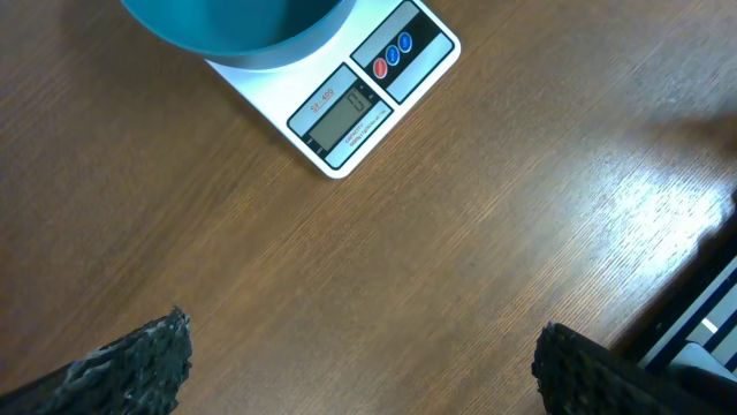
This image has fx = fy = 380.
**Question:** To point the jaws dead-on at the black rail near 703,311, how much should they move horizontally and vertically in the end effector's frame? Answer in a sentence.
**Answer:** To line the gripper up with the black rail near 703,311 in its own frame, it should move 0.255 meters right and 0.123 meters down.

